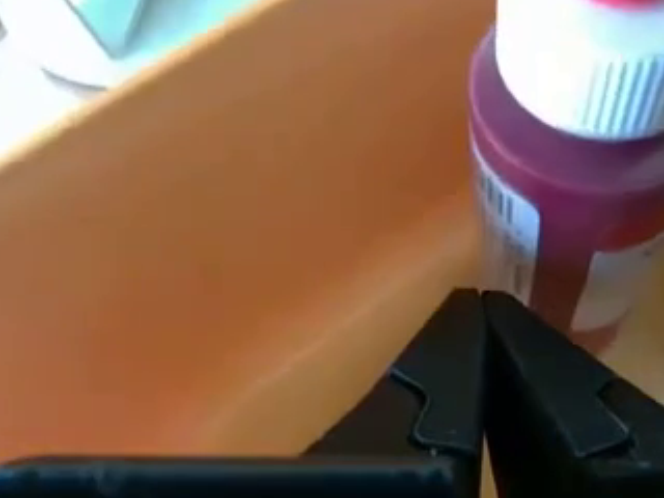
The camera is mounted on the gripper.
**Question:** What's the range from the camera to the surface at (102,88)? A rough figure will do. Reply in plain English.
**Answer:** The surface at (102,88) has a depth from the camera of 21 cm.

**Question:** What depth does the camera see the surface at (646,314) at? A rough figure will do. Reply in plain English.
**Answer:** The camera depth at the surface at (646,314) is 14 cm.

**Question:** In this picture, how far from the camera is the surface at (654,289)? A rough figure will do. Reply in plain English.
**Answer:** Measured from the camera, the surface at (654,289) is 14 cm away.

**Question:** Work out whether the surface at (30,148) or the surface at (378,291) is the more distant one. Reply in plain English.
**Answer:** Of the surface at (30,148) and the surface at (378,291), the one with the larger depth is the surface at (378,291).

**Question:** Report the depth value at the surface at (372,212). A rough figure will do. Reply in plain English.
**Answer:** The depth of the surface at (372,212) is 14 cm.

